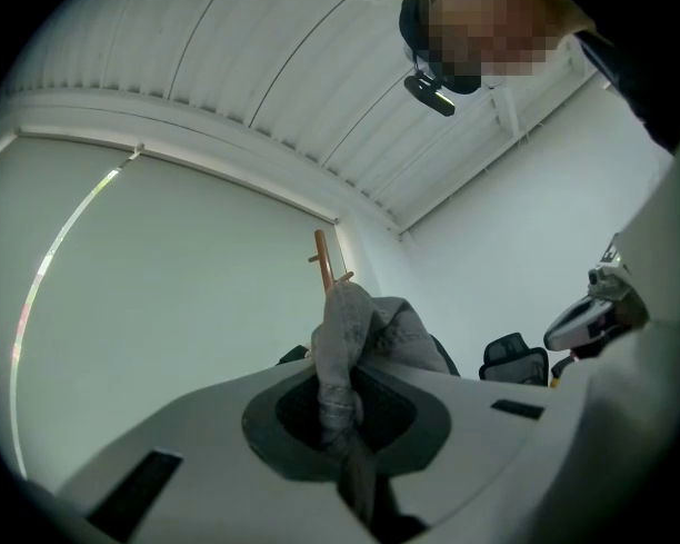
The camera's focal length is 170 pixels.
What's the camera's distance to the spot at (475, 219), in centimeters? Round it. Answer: I'd estimate 160 centimeters.
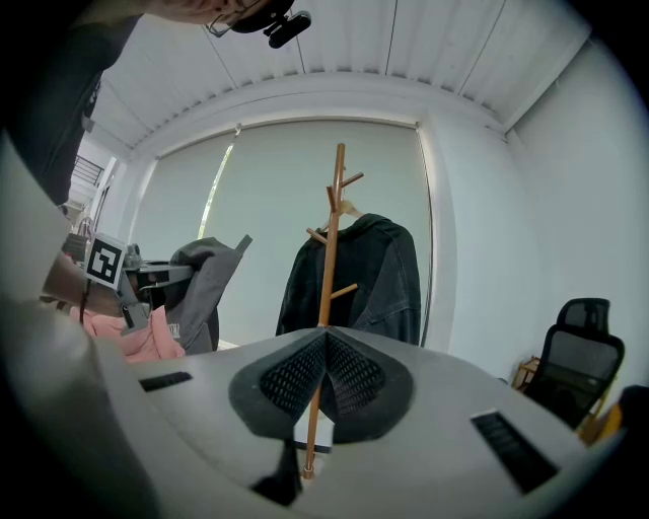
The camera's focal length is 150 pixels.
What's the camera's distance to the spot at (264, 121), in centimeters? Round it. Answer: I'd estimate 118 centimeters.
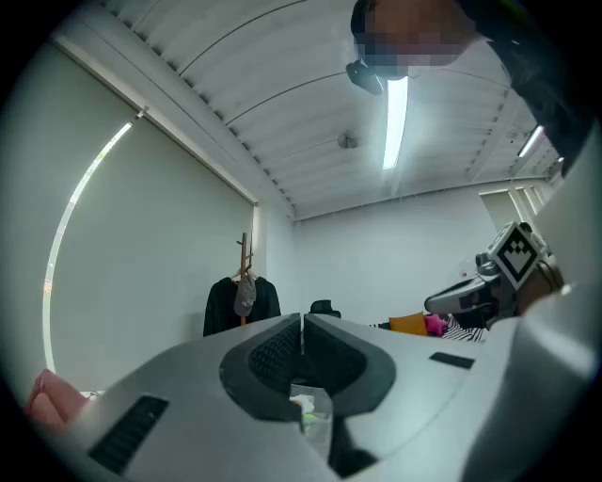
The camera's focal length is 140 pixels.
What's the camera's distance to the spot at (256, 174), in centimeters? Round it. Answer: I'd estimate 177 centimeters.
